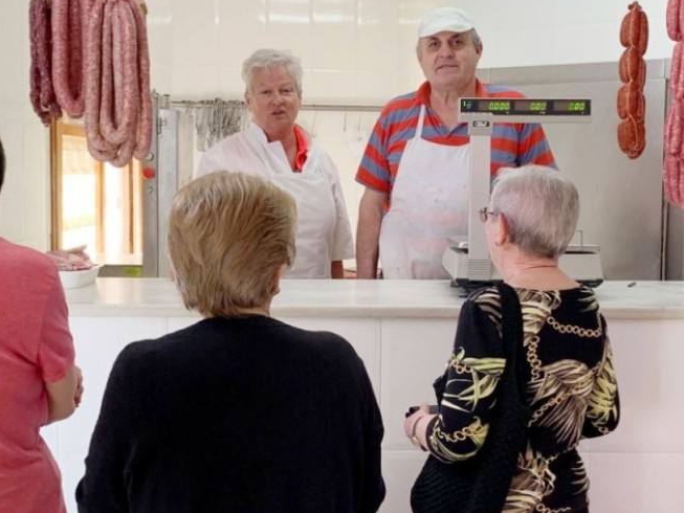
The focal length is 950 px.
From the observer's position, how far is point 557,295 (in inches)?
82.5

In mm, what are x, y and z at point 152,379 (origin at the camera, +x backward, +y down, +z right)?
(-1614, 208, -320)

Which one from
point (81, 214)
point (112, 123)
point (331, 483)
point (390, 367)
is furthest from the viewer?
point (81, 214)

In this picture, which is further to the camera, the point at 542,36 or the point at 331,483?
the point at 542,36

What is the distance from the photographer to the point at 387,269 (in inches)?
168

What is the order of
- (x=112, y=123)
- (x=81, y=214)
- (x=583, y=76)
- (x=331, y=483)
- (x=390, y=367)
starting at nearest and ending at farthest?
1. (x=331, y=483)
2. (x=390, y=367)
3. (x=112, y=123)
4. (x=583, y=76)
5. (x=81, y=214)

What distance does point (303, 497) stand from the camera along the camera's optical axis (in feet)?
5.47

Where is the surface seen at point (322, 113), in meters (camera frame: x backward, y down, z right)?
(-6.68, -1.00, -0.14)

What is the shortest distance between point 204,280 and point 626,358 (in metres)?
1.58

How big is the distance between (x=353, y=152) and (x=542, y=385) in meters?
4.73

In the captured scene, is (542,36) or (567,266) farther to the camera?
(542,36)

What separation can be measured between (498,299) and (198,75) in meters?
4.84

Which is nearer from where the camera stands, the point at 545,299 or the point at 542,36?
the point at 545,299

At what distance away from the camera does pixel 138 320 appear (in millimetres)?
2778

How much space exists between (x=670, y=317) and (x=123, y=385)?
1.76 metres

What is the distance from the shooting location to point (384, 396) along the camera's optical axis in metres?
2.77

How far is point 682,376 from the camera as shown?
279cm

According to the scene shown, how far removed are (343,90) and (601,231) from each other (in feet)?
7.71

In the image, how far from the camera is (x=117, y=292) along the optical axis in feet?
9.99

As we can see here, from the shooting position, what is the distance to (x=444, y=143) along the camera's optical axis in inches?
162

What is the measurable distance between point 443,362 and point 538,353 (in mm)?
727

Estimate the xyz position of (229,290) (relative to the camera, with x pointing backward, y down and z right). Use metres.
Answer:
(-1.66, 0.06, -0.19)

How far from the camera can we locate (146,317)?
9.10 ft
